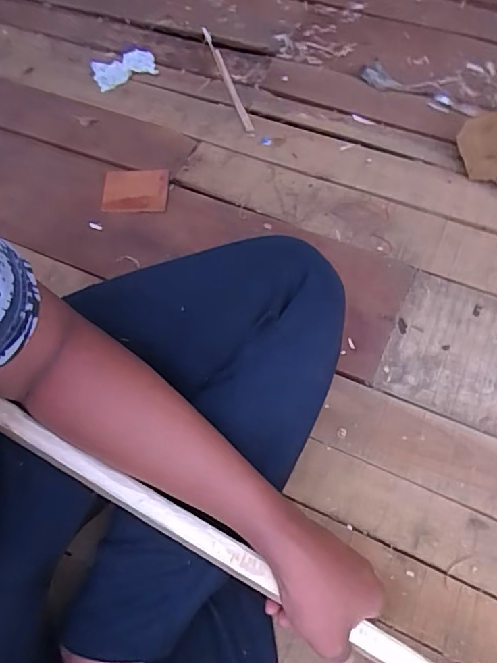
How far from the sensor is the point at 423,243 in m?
0.73

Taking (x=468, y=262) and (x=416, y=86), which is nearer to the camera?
(x=468, y=262)

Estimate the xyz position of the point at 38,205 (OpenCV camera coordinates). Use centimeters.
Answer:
(-34.1, -20.4, 80.8)

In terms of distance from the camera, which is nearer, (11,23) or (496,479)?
(496,479)

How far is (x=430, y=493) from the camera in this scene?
567 millimetres

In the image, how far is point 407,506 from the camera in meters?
0.56

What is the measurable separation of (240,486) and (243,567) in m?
0.07

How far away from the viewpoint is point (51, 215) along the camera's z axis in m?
0.80

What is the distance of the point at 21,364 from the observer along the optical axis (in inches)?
15.79

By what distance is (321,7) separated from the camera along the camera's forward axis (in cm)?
100.6

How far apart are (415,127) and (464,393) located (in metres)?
0.47

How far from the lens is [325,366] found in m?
0.46

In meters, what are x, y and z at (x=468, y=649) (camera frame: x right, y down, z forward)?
(0.219, 0.316, 0.495)

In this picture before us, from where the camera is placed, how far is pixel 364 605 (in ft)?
1.29

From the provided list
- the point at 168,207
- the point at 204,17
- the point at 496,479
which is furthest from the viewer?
the point at 204,17

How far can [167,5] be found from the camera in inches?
41.68

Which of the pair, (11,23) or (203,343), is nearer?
(203,343)

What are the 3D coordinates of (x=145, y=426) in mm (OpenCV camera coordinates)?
(-81, 75, 393)

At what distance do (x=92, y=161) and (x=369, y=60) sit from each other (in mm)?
524

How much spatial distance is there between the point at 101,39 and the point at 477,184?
0.79 metres

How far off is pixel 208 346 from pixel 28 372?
0.485ft

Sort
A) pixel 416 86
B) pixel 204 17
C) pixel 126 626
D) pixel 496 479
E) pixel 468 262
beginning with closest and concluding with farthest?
pixel 126 626 → pixel 496 479 → pixel 468 262 → pixel 416 86 → pixel 204 17

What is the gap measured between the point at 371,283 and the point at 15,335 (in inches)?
19.69
